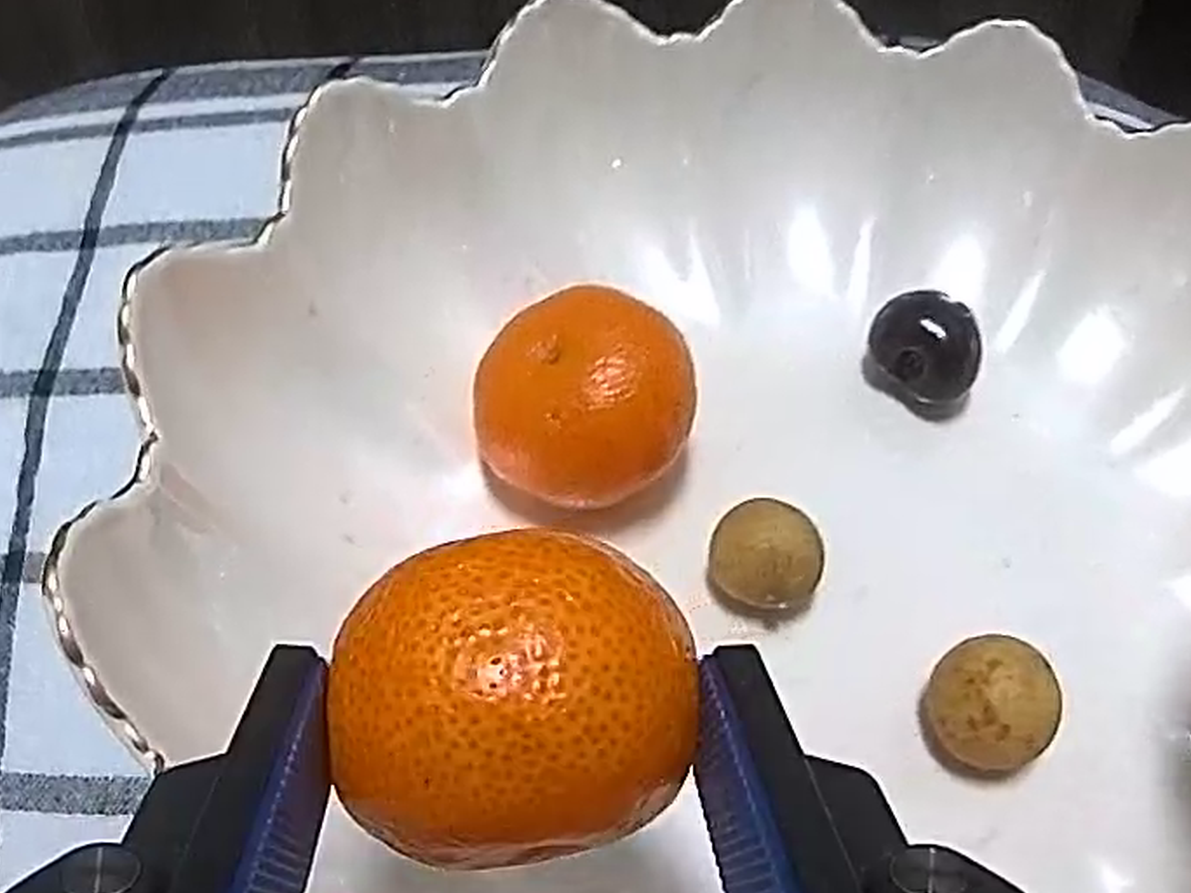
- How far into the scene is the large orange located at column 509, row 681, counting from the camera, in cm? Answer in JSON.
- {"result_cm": 10.5}
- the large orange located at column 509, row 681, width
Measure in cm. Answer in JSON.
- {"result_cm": 4.0}
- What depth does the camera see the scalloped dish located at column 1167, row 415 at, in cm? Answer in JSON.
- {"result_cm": 22.7}
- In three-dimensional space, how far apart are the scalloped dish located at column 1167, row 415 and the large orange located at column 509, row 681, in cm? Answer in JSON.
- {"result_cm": 20.3}
